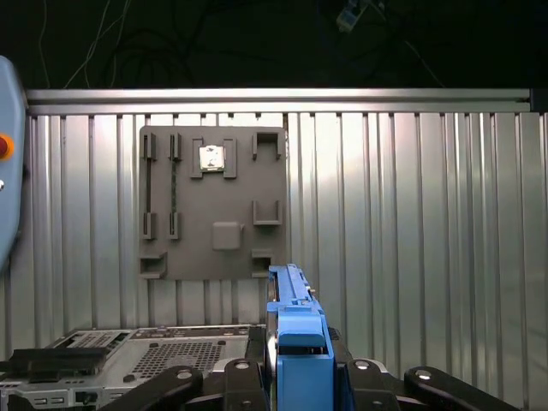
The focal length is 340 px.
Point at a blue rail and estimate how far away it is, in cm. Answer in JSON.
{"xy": [296, 334], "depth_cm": 12.6}
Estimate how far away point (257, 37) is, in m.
1.329
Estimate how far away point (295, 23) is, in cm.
133.6
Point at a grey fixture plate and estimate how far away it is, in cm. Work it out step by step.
Position in the image: (213, 205)
Edge pixels: (212, 127), (212, 279)
Size in the image = 279 − 127 = 152 px
Physical size ≈ 21.7 cm
Distance from the camera = focal length × physical size ÷ size in the image = 340 × 21.7 ÷ 152 = 48.5 cm
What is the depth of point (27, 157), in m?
0.475
